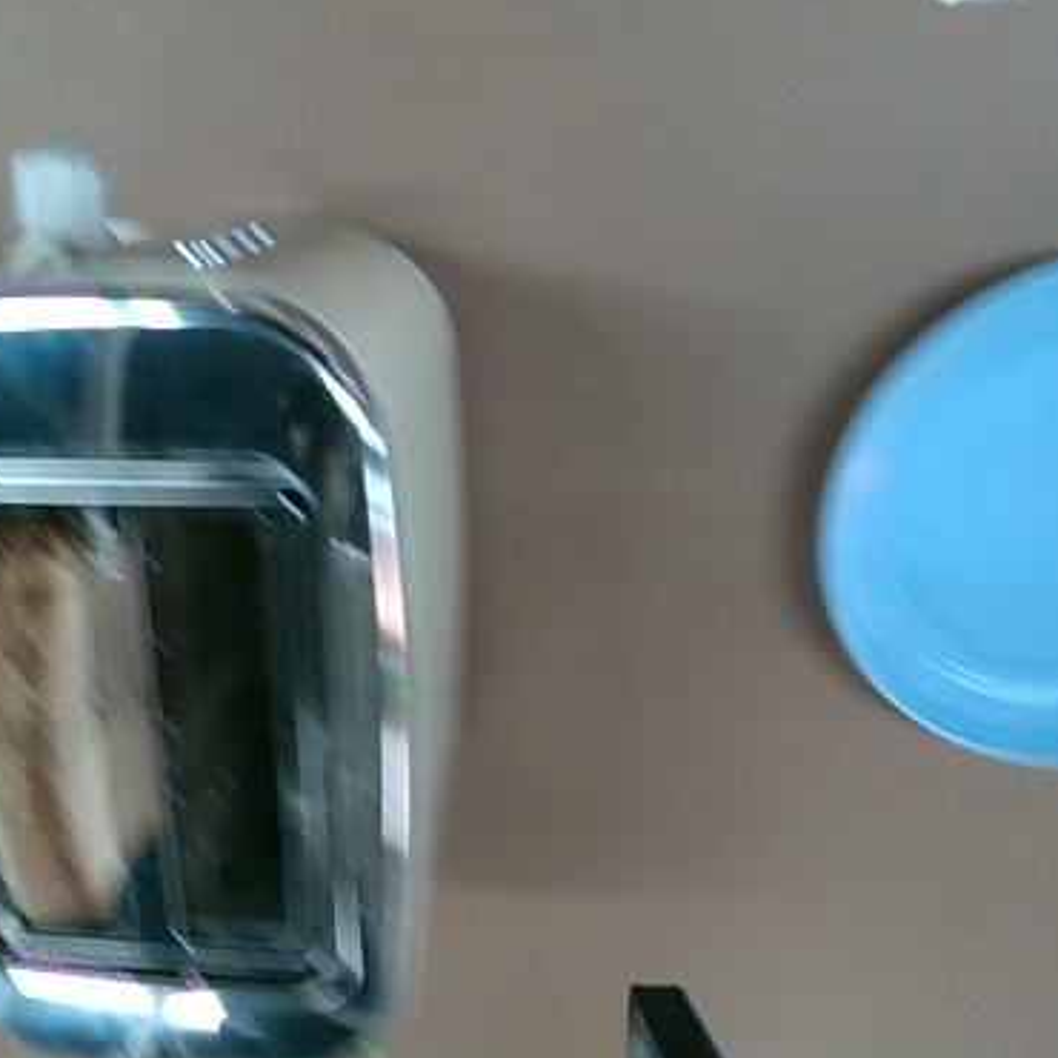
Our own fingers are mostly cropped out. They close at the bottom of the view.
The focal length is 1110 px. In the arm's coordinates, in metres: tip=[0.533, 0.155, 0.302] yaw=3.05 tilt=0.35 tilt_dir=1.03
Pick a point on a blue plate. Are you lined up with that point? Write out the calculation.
Blue plate: at (1050, 513)
Going straight down, the gripper lands at: (426, 599)
Error right in the image ≈ 0.221 m
Error up in the image ≈ -0.020 m (as if seen from straight overhead; perspective puts the point's pixel above the landing spot)
Image right, in the arm's axes = (cos(yaw), sin(yaw)) = (cos(3.05), sin(3.05)) = (-0.996, 0.091)
Image up, in the arm's axes = (-sin(yaw), cos(yaw)) = (-0.091, -0.996)
Move = error right · image right + error up · image up = 0.221 · (-0.996, 0.091) + (-0.020) · (-0.091, -0.996) = (-0.218, 0.040) m
Goal = tip + move = (0.533, 0.155) + (-0.218, 0.040) = (0.315, 0.195) m
Length of the move = √((-0.218)² + 0.040²) = 0.222 m
Lined up (within 0.02 m)? 0.222 ≥ 0.02, so no
